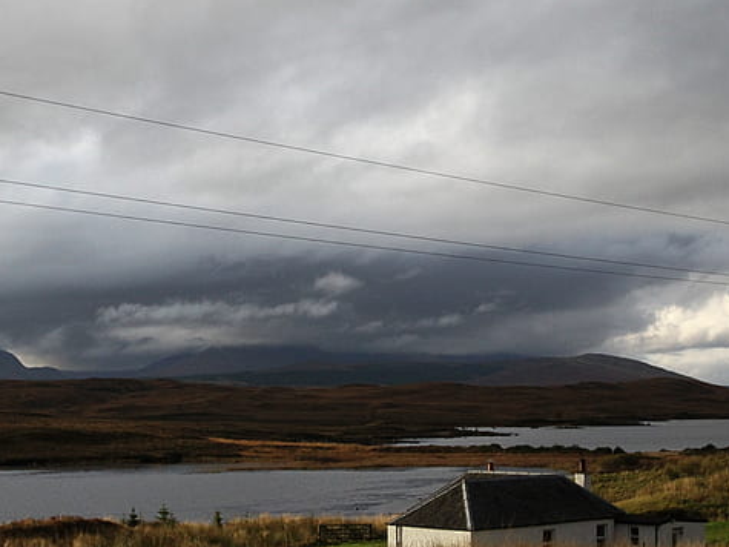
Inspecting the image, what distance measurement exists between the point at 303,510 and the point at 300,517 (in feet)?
35.4

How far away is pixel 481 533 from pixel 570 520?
17.6ft

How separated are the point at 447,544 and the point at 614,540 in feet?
31.2

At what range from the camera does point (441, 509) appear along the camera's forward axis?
3410cm

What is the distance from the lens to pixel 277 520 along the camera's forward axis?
153ft

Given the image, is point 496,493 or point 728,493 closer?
point 496,493

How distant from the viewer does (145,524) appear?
41.9m

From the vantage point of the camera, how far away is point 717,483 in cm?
5596

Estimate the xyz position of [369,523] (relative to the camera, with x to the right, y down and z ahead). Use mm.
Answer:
(200, 12620, 46635)

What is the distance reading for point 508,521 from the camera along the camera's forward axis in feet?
109

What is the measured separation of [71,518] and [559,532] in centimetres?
2185

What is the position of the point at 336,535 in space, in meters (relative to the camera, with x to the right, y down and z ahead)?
(-1.26, 11.73, 41.24)

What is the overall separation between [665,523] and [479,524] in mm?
10020

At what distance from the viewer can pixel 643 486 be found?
59752mm

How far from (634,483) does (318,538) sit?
94.2 ft

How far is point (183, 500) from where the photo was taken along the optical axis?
224 ft

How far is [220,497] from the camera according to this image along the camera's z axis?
7033cm

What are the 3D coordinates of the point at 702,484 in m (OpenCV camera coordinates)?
(20.20, 12.67, 56.30)

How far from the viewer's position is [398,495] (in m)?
69.7
